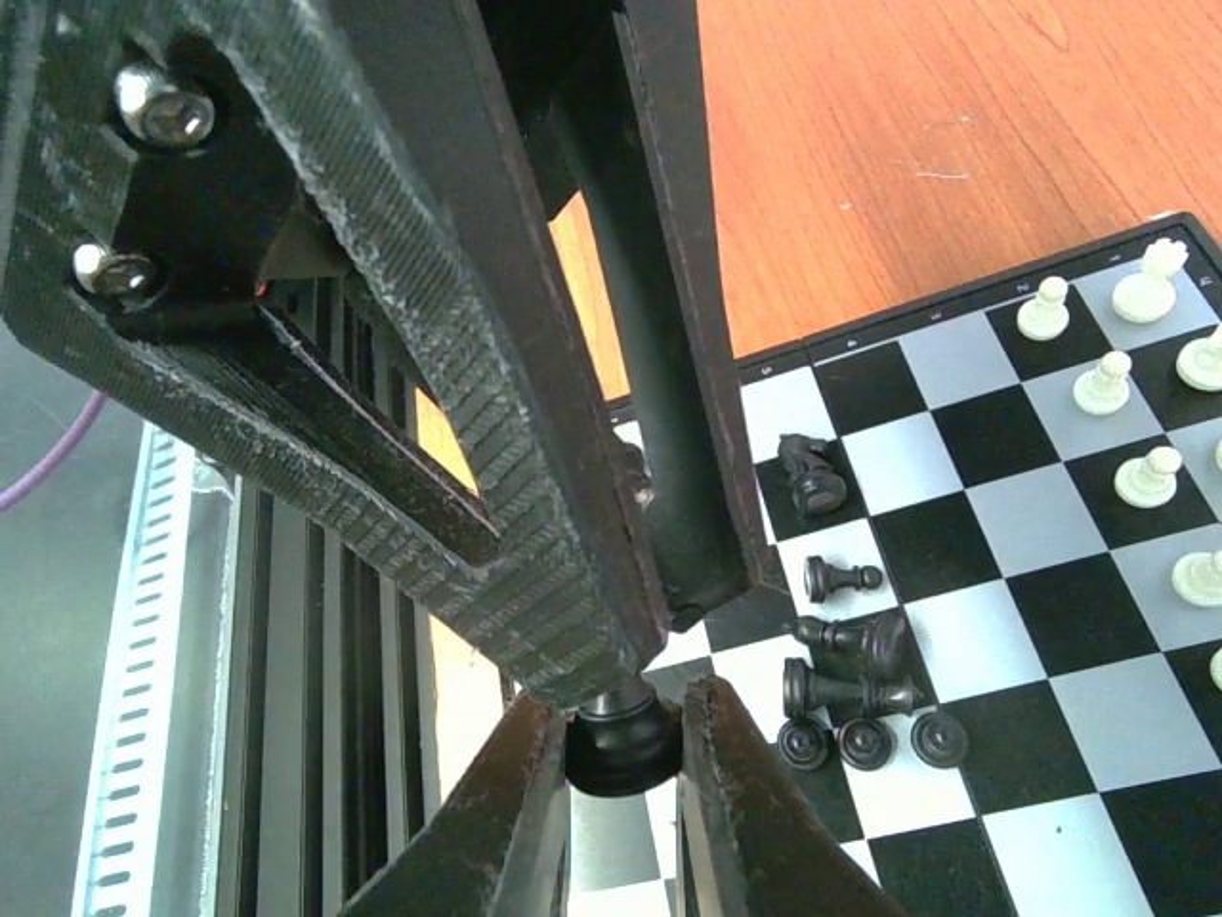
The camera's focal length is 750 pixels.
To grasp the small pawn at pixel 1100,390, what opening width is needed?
0.6 inches
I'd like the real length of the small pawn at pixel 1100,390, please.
0.9 inches
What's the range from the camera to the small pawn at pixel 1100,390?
9.4 inches
